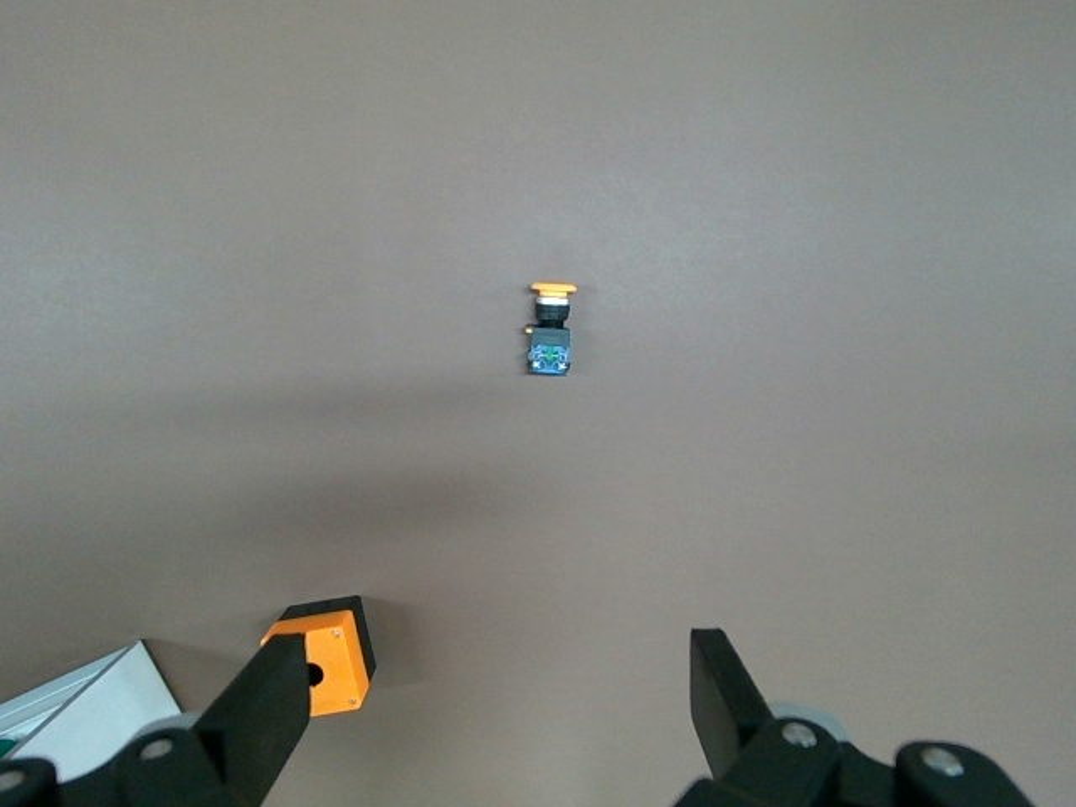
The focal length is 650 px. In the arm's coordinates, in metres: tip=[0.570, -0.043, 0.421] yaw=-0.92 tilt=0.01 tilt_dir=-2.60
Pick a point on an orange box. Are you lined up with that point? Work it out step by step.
Orange box: at (328, 654)
Going straight down, the gripper lands at: (526, 411)
Error right in the picture ≈ -0.169 m
Error up in the picture ≈ -0.199 m
Picture right, in the arm's axes = (cos(yaw), sin(yaw)) = (cos(-0.92), sin(-0.92)) = (0.606, -0.796)
Picture up, in the arm's axes = (-sin(yaw), cos(yaw)) = (0.796, 0.606)
Move = error right × picture right + error up × picture up = -0.169 × (0.606, -0.796) + (-0.199) × (0.796, 0.606) = (-0.261, 0.014) m
Goal = tip + move = (0.570, -0.043) + (-0.261, 0.014) = (0.309, -0.029) m
Length of the move = √((-0.261)² + 0.014²) = 0.261 m
Lined up (within 0.02 m)? 0.261 ≥ 0.02, so no
